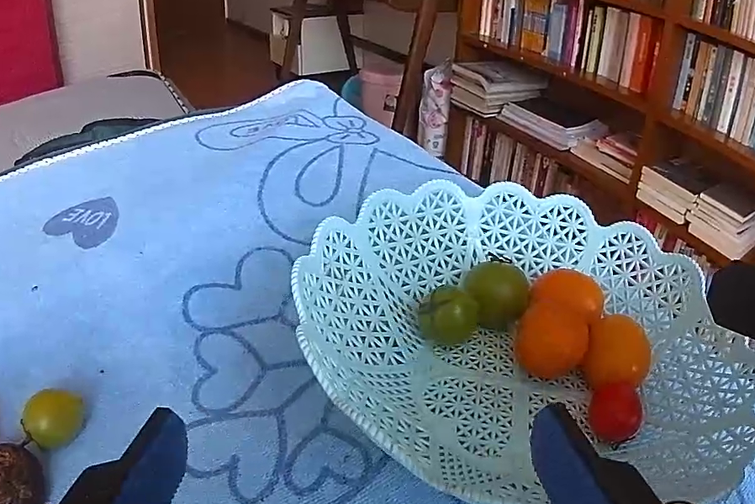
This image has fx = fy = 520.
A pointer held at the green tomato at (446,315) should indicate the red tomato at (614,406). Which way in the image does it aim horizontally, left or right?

right

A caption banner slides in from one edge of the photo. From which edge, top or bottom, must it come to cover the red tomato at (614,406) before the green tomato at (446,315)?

bottom

